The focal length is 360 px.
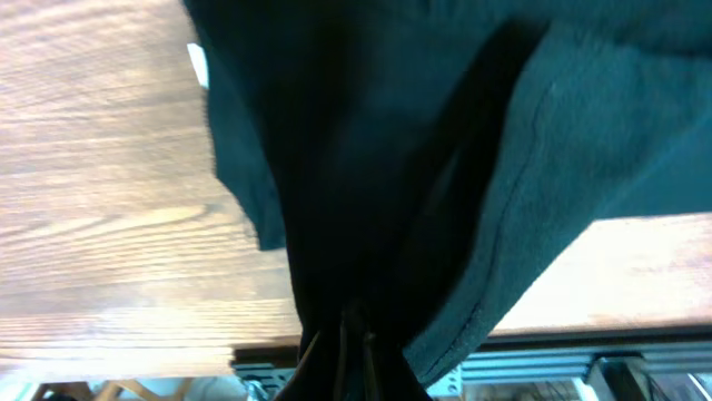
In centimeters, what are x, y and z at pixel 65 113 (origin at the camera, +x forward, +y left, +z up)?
(24.6, 20.1, 6.1)

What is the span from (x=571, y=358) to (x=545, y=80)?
0.968ft

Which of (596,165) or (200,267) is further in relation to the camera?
(200,267)

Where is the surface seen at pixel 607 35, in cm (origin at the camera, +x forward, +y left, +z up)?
(19.6, -13.7, 9.1)

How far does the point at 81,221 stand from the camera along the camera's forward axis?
30.8cm

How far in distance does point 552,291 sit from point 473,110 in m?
0.205

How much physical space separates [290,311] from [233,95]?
0.228 m

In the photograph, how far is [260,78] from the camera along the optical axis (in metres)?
0.222

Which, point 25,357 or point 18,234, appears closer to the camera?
point 18,234

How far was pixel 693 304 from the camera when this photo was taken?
12.95 inches

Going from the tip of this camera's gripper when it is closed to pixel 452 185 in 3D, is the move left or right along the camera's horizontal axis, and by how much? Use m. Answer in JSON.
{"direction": "right", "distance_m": 0.064}

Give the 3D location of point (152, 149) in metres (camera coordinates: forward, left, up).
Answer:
(0.261, 0.148, 0.037)

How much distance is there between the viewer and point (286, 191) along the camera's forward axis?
255 millimetres

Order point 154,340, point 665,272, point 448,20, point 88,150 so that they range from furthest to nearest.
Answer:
1. point 154,340
2. point 665,272
3. point 88,150
4. point 448,20

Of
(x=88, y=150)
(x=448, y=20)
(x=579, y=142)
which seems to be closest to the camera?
(x=448, y=20)

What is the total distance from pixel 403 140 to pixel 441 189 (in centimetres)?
4.3

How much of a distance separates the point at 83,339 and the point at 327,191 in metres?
0.392

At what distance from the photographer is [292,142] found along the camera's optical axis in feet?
0.787

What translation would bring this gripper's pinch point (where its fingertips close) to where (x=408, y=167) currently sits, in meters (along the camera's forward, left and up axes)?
(0.144, -0.035, 0.056)

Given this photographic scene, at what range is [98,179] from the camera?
280 millimetres

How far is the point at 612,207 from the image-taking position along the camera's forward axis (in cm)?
26.3

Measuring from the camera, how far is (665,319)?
344 mm

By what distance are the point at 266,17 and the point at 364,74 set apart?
63 mm

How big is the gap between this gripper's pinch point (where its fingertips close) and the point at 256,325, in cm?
32.8

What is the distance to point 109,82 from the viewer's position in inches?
9.13

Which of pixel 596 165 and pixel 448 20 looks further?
pixel 596 165

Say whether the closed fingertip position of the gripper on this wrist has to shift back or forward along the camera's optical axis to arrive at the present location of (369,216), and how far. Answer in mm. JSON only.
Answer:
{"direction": "forward", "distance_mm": 157}
